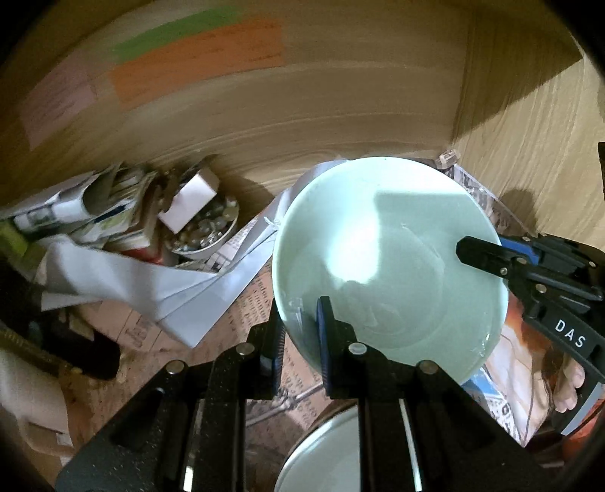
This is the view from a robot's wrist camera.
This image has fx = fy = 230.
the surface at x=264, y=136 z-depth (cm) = 27.5
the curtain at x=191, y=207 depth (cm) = Not visible
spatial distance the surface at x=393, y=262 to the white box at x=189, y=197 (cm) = 21.2
